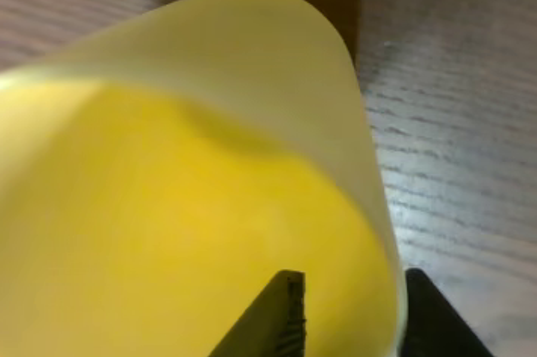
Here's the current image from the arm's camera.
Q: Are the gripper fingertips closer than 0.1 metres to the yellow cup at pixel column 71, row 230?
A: Yes.
